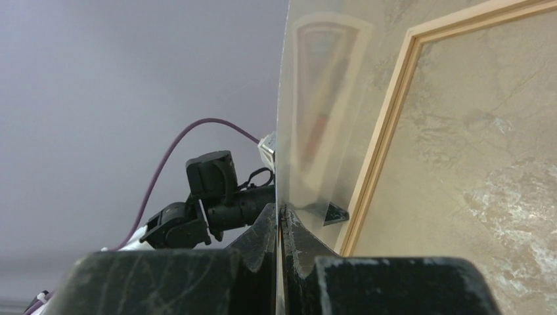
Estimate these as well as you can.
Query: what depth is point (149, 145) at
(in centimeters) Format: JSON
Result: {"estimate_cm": 65.3}
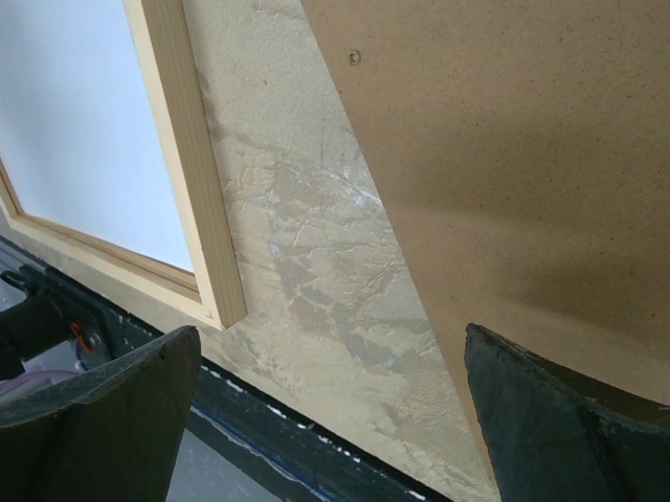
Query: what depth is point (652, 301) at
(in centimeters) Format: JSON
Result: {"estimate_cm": 13.4}
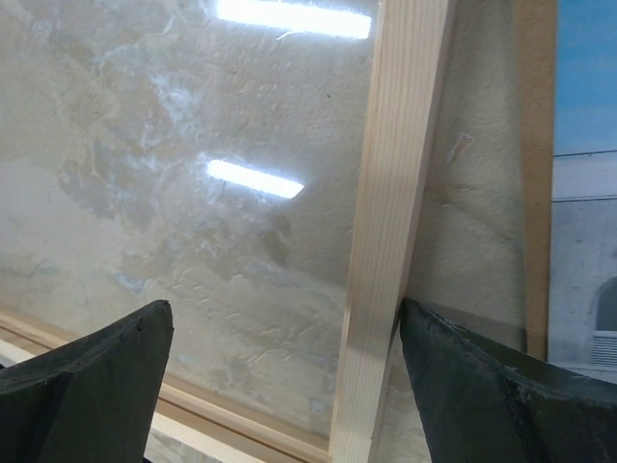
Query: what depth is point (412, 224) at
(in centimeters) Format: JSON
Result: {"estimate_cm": 13.1}
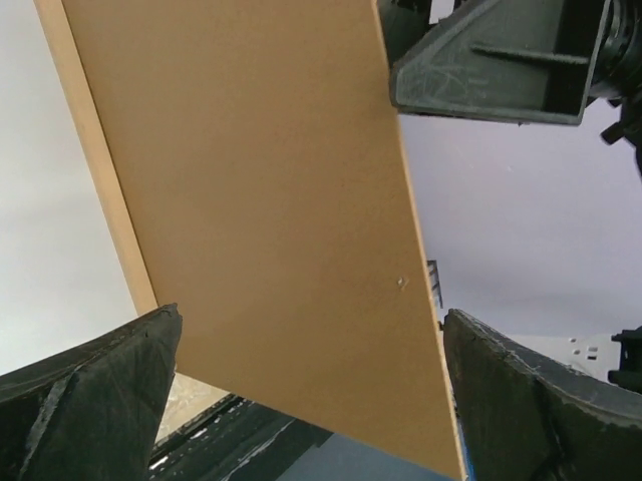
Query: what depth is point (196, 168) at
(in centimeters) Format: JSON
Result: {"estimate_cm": 28.5}
